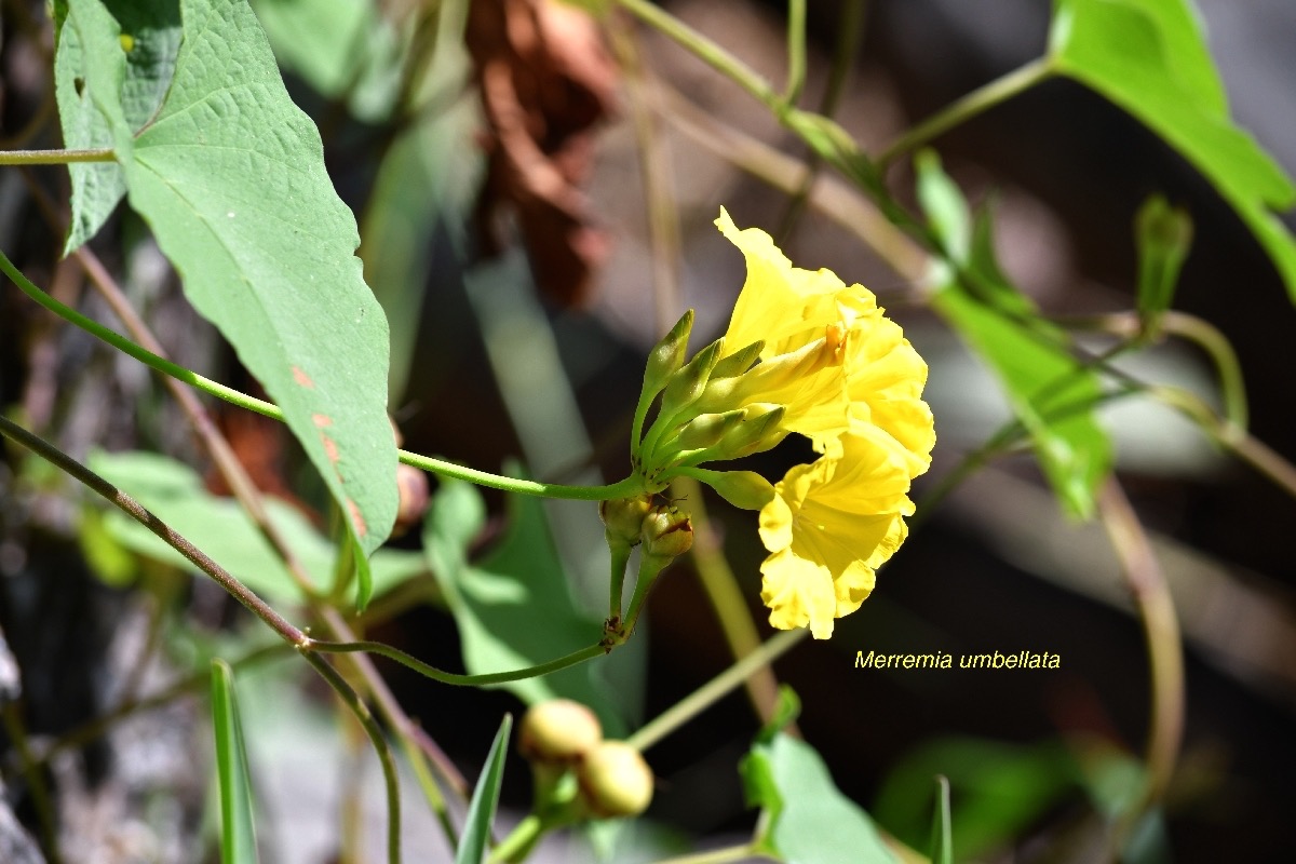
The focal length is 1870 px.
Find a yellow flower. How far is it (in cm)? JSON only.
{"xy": [838, 416], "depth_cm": 17.5}
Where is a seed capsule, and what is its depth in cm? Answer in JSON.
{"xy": [558, 732], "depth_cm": 22.5}
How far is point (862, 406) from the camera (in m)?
0.175
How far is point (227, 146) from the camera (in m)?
0.174
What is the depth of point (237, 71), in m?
0.177
